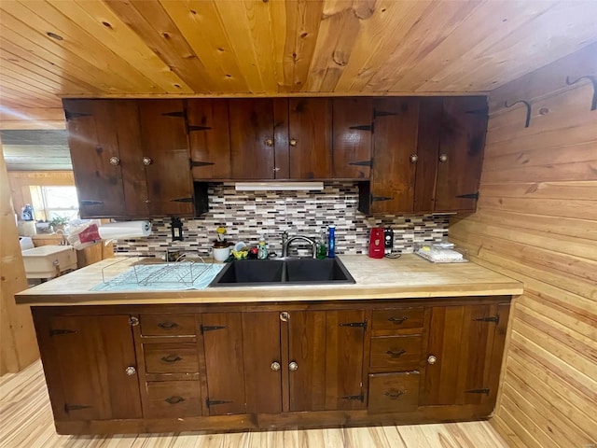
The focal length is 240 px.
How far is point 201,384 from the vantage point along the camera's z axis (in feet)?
4.78

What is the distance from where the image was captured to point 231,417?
1.50 meters

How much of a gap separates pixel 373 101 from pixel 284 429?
222 cm

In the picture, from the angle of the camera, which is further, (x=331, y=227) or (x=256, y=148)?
(x=331, y=227)

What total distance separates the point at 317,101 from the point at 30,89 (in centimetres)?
173

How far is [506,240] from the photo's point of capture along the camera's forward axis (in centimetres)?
147

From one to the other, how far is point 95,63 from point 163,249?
1.29 m

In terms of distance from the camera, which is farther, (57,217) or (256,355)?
(57,217)

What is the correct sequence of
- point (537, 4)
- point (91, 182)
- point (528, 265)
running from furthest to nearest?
point (91, 182), point (528, 265), point (537, 4)

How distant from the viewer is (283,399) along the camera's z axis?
1.49 metres

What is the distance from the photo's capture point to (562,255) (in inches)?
45.3

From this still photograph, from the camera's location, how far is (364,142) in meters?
1.63

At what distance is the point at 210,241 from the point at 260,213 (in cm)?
48

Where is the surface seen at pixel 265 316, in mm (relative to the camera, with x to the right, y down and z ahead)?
(-195, 547, 1409)

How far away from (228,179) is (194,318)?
2.94ft

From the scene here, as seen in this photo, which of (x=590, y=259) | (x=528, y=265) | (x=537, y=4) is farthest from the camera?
(x=528, y=265)

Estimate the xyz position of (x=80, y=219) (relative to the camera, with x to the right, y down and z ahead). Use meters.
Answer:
(-1.59, -0.03, 1.74)

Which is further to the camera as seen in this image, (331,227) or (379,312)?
(331,227)

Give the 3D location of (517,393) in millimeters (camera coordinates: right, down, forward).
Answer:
(1275, 987, 1394)

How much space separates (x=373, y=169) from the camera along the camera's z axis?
166 centimetres

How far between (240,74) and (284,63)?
0.88 feet

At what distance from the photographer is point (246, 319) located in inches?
55.4

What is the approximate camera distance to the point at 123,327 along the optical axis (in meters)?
1.39
